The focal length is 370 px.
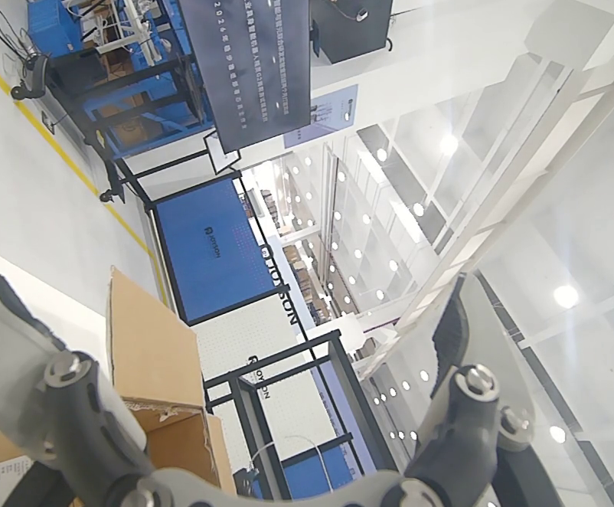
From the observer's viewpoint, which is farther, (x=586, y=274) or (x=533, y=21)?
(x=586, y=274)

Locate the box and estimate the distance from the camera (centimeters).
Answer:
[157, 342], 41.1 centimeters

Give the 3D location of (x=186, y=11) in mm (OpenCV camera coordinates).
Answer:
(-712, -1440, 2114)

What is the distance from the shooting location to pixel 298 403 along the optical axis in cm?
309.8

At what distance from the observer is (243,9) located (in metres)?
2.240

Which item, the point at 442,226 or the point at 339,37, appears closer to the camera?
the point at 339,37

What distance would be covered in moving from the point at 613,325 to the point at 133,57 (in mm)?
5707

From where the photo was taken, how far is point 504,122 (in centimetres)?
445.8

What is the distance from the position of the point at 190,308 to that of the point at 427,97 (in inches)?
131.72

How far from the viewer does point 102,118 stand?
8.873 feet

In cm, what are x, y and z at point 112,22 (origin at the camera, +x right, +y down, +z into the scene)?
(-150.9, -180.7, 271.9)

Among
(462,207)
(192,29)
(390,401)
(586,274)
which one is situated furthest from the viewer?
(390,401)

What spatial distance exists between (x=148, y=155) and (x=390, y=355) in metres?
5.356

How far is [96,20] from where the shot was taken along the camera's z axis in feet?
8.861

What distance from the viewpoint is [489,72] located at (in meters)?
4.095

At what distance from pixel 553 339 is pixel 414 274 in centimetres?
213.3

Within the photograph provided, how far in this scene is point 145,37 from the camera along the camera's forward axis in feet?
8.107

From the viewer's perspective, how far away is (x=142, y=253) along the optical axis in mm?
3326
